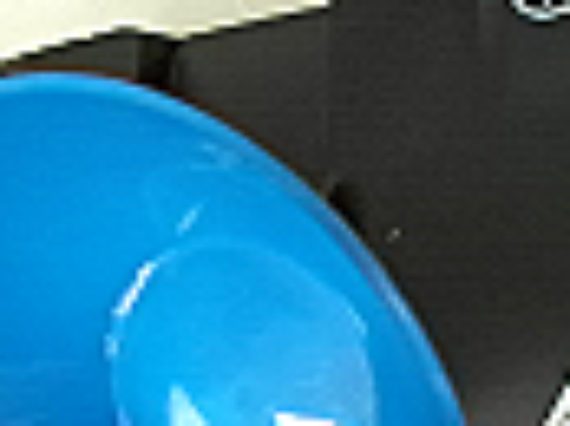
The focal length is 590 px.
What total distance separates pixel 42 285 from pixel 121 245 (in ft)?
0.088

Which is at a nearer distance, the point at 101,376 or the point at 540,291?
the point at 101,376

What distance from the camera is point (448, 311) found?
1.255ft

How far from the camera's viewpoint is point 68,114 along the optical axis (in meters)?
0.147

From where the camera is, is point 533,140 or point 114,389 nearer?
point 114,389

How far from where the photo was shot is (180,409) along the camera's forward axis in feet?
0.634

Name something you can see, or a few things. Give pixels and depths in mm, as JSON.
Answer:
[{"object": "blue bowl", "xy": [134, 337], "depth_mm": 199}]

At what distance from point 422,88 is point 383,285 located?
36.2 centimetres

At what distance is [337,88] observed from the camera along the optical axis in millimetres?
476

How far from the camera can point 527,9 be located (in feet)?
1.395

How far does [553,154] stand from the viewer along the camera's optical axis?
392mm

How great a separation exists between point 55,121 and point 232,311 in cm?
7.3

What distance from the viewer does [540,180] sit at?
390 millimetres

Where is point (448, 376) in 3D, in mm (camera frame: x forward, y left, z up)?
(367, -105, -106)

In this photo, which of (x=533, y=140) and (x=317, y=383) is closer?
(x=317, y=383)

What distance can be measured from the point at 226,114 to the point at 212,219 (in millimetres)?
405

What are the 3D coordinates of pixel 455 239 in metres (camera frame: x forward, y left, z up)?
(0.399, -0.118, -0.018)

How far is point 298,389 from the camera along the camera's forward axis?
0.173 meters
